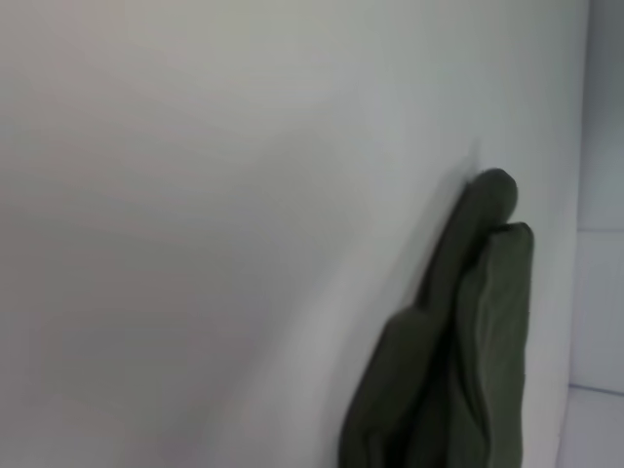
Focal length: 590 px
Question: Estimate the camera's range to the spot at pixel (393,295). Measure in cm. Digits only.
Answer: 21

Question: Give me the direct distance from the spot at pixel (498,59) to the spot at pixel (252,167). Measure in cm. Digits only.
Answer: 26

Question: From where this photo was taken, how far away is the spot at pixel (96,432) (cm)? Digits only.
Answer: 9

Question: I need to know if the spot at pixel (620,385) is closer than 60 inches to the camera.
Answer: Yes

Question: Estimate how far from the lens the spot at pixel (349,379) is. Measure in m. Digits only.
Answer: 0.18

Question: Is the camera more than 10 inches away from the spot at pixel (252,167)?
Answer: No

